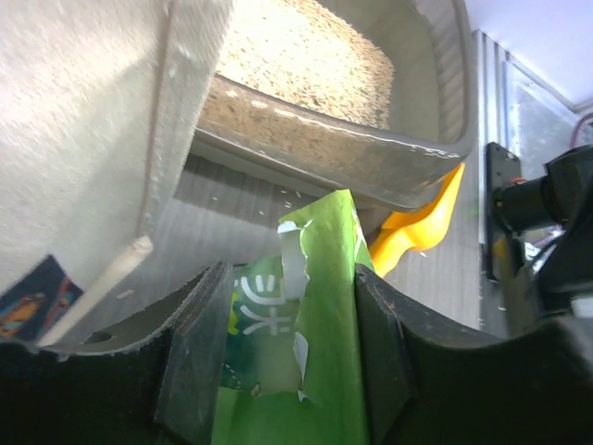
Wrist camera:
Query: After a 20 cm push forward along its pointing axis, is the end effector still shy of the litter box near (x=269, y=138)? True or false?
Result: false
Query: how far is the yellow scoop near (x=419, y=231) in front of gripper along the direction its pointing
(in centimeters) Number only.
Result: 12.9
Query: How distant is the green pouch near (x=291, y=371) from the gripper fingertips (centimeters)? Number only.
Result: 4.0
